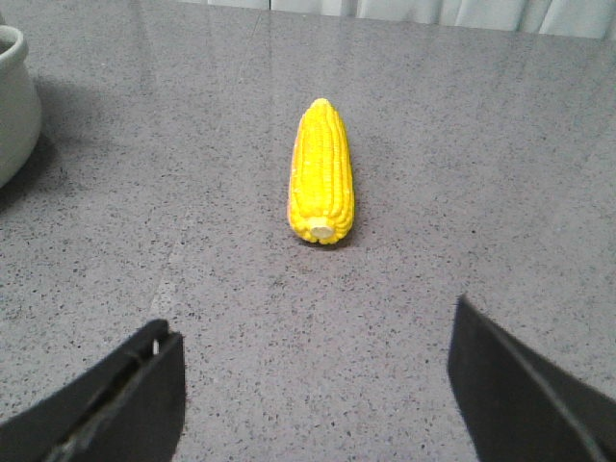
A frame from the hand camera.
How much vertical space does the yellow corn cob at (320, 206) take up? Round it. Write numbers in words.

five centimetres

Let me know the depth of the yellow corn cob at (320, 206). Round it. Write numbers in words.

thirty-four centimetres

